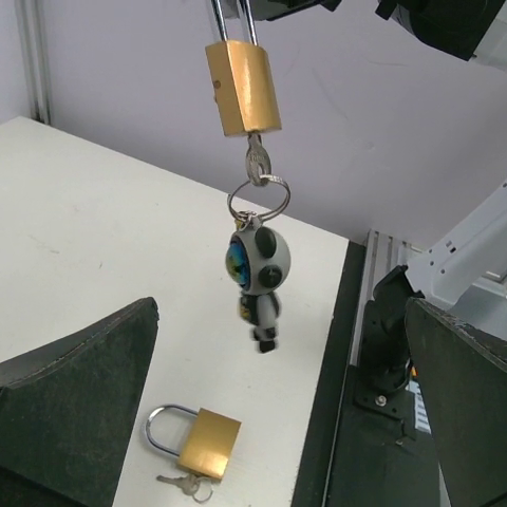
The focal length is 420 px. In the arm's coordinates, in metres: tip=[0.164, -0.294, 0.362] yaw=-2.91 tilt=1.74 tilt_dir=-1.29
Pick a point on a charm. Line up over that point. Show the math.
Charm: at (259, 269)
Spot straight below the gripper: below the image
Gap right in the image ~ -0.010 m
Gap up in the image ~ 0.010 m
Image right, in the arm's axes = (cos(yaw), sin(yaw)) = (cos(-2.91), sin(-2.91)) = (-0.973, -0.230)
Image up, in the arm's axes = (-sin(yaw), cos(yaw)) = (0.230, -0.973)
Move = gap right * image right + gap up * image up = -0.010 * (-0.973, -0.230) + 0.010 * (0.230, -0.973) = (0.012, -0.007) m
Target = tip + move = (0.164, -0.294) + (0.012, -0.007) = (0.176, -0.301) m
Distance to move = sqrt(0.012**2 + (-0.007)**2) = 0.014 m
Lined up before the move (within 0.02 m)? 0.014 < 0.02, so yes
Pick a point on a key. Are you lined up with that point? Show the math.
Key: at (256, 161)
Spot straight below the gripper: below the image
Gap right in the image ~ -0.021 m
Gap up in the image ~ 0.021 m
Image right, in the arm's axes = (cos(yaw), sin(yaw)) = (cos(-2.91), sin(-2.91)) = (-0.973, -0.230)
Image up, in the arm's axes = (-sin(yaw), cos(yaw)) = (0.230, -0.973)
Move = gap right * image right + gap up * image up = -0.021 * (-0.973, -0.230) + 0.021 * (0.230, -0.973) = (0.025, -0.016) m
Target = tip + move = (0.164, -0.294) + (0.025, -0.016) = (0.189, -0.310) m
Distance to move = sqrt(0.025**2 + (-0.016)**2) = 0.030 m
Lined up (within 0.02 m)? 0.030 >= 0.02, so no
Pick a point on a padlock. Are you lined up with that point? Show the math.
Padlock: at (244, 85)
Spot straight below the gripper: below the image
Gap right in the image ~ -0.029 m
Gap up in the image ~ 0.025 m
Image right, in the arm's axes = (cos(yaw), sin(yaw)) = (cos(-2.91), sin(-2.91)) = (-0.973, -0.230)
Image up, in the arm's axes = (-sin(yaw), cos(yaw)) = (0.230, -0.973)
Move = gap right * image right + gap up * image up = -0.029 * (-0.973, -0.230) + 0.025 * (0.230, -0.973) = (0.034, -0.018) m
Target = tip + move = (0.164, -0.294) + (0.034, -0.018) = (0.198, -0.312) m
Distance to move = sqrt(0.034**2 + (-0.018)**2) = 0.038 m
Lined up (within 0.02 m)? 0.038 >= 0.02, so no
